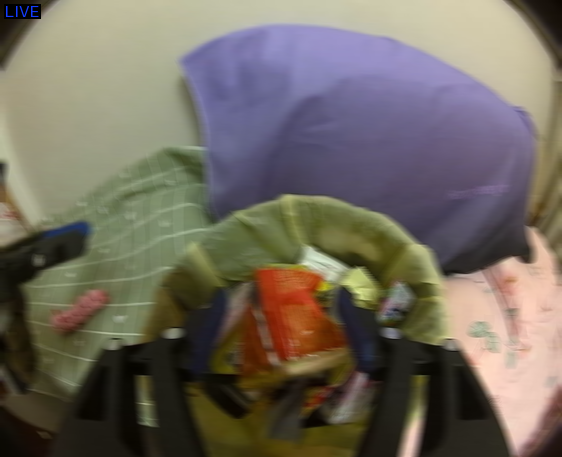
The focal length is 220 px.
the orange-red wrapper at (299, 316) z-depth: 0.115 m
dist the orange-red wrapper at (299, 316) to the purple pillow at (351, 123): 0.239 m
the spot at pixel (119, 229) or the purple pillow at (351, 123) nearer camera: the purple pillow at (351, 123)
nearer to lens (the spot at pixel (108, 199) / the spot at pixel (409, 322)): the spot at pixel (409, 322)
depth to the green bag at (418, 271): 0.123 m
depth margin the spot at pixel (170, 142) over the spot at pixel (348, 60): 0.134 m
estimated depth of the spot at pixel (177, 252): 0.291 m
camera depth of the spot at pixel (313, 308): 0.122 m
